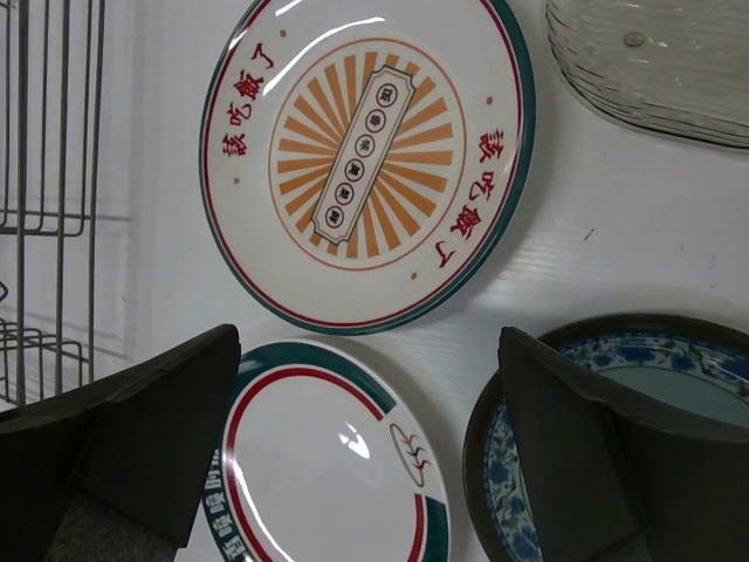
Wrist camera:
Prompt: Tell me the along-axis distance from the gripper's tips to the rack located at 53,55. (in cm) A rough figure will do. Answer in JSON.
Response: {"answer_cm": 31}

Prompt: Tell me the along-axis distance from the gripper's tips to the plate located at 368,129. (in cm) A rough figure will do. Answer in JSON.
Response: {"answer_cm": 14}

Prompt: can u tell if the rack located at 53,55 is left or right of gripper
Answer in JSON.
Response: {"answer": "left"}

